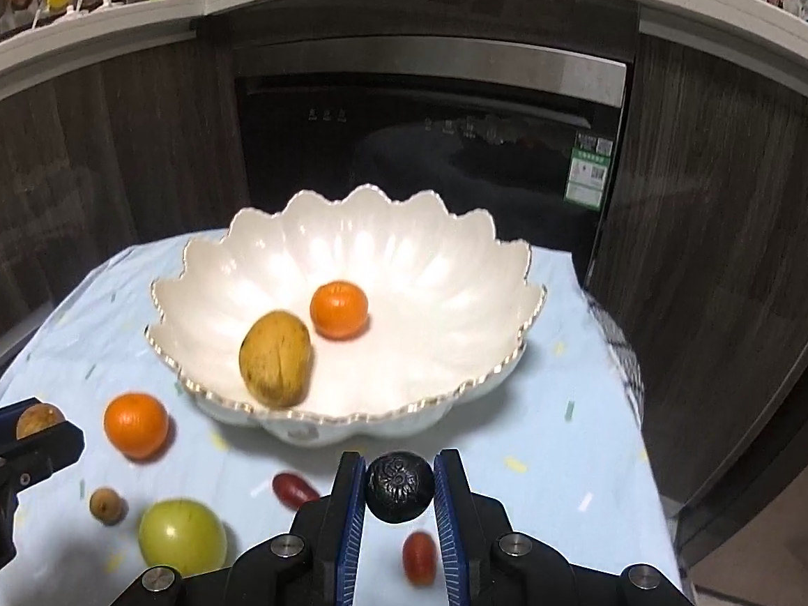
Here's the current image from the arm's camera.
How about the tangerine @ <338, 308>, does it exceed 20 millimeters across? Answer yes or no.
Yes
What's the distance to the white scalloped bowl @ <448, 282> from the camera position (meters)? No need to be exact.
0.36 meters
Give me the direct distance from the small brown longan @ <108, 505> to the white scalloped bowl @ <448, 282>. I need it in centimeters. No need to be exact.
31 centimeters
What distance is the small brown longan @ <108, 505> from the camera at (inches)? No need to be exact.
8 inches
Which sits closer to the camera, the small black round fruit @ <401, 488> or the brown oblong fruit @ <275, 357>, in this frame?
The small black round fruit
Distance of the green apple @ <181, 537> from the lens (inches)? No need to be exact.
7 inches
